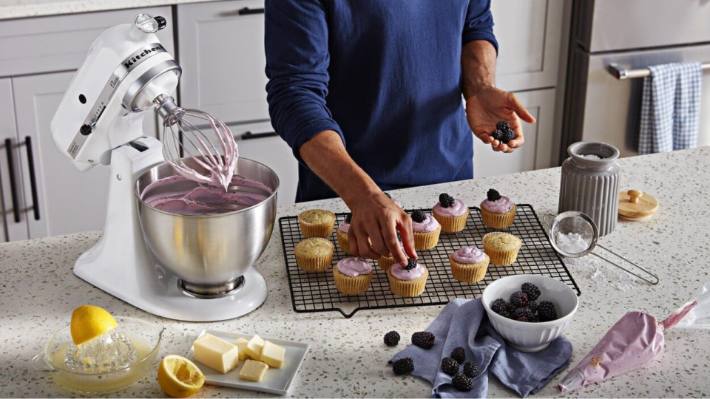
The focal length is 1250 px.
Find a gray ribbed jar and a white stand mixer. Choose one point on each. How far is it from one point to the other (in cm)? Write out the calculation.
Gray ribbed jar: pixel (592, 184), depth ≈ 205.9 cm
White stand mixer: pixel (129, 154), depth ≈ 183.9 cm
Difference in the image plane ≈ 72.3 cm
Depth difference = 205.9 − 183.9 = 22.0 cm
Straight-line distance = √(difference in the image plane² + depth difference²) = √(72.3² + 22.0²) = 75.6 cm
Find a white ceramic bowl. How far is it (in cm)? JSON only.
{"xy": [531, 330], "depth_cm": 172.9}
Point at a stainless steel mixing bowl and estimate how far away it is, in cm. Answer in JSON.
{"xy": [208, 236], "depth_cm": 177.2}
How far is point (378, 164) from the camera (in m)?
2.312
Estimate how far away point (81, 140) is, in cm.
183.3
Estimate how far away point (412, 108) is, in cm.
228.0
